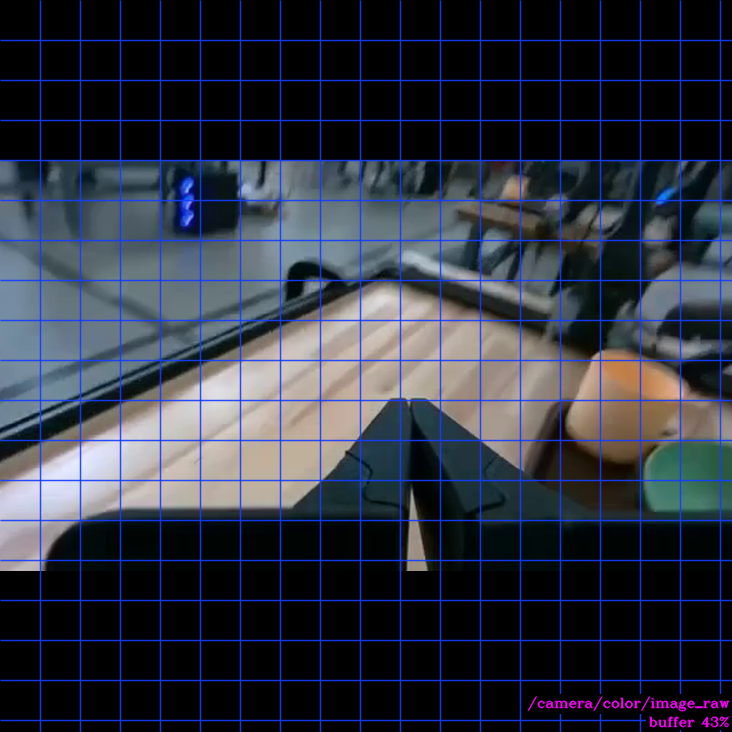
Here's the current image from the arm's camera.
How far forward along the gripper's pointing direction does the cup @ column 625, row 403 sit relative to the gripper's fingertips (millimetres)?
278
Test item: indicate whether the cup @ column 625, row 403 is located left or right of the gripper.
right
